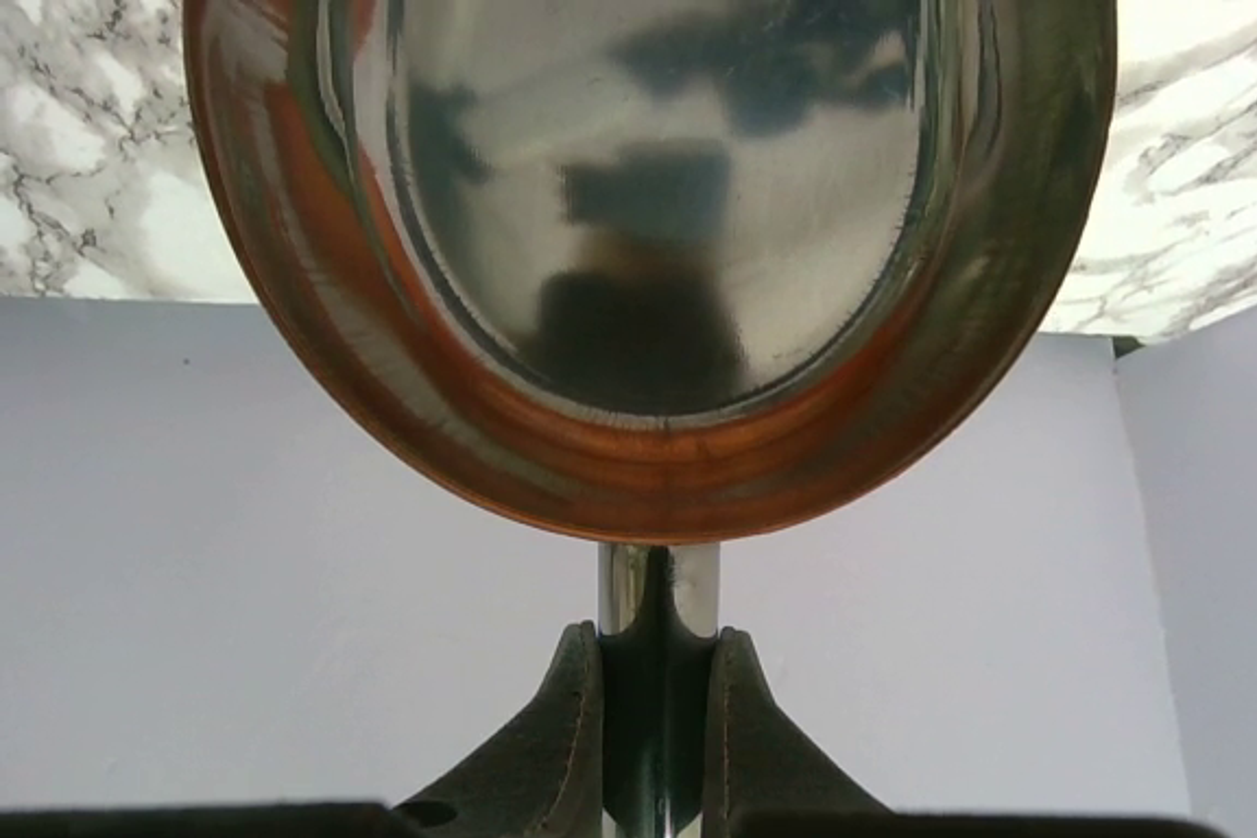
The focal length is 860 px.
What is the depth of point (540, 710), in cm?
10.3
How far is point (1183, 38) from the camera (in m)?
0.268
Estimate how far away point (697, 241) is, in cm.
14.1
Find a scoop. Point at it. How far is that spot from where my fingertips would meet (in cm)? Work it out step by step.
Where the fingertips would meet: at (669, 642), depth ~ 14.9 cm
Scoop: at (662, 271), depth ~ 14.1 cm
Ahead = object depth - fingertip depth = 14.1 - 14.9 = -0.8 cm
Right of the fingertips ~ -0.1 cm
Down from the fingertips ~ -6.2 cm
Distance = sqrt(ahead**2 + right**2 + down**2) = sqrt((-0.8)**2 + (-0.1)**2 + (-6.2)**2) = 6.3 cm
